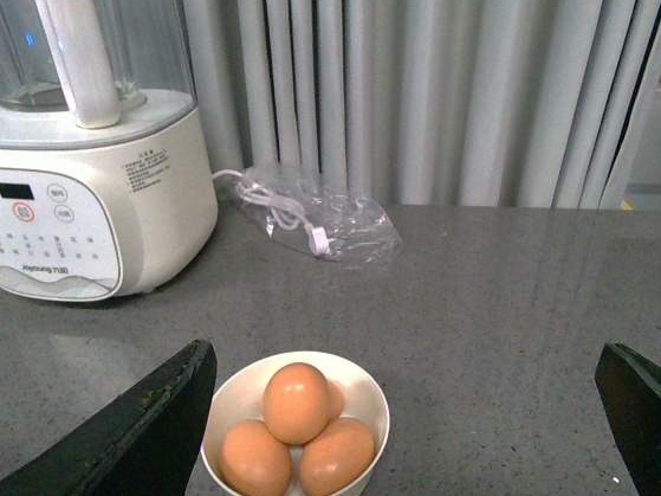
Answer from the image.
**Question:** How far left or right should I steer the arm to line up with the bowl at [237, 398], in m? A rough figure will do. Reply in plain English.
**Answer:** Laterally, the bowl at [237, 398] lies away from the gripper tips by 0.09 meters left.

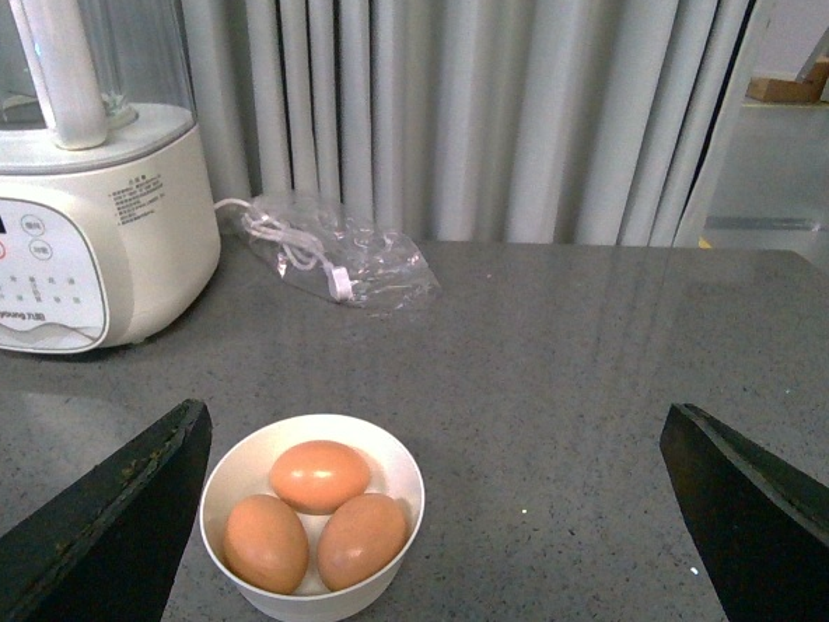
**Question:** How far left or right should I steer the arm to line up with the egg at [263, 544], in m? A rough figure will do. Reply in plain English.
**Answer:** Laterally, the egg at [263, 544] lies away from the gripper tips by 0.07 meters left.

